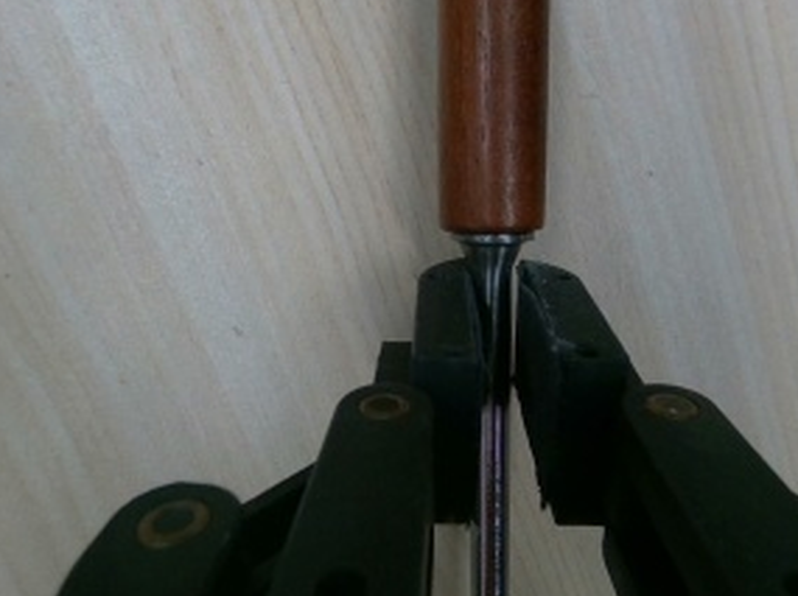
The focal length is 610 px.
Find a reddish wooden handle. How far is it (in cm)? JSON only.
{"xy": [494, 29], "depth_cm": 7.9}
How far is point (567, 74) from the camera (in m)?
0.111
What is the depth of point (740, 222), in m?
0.119
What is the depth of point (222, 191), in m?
0.108
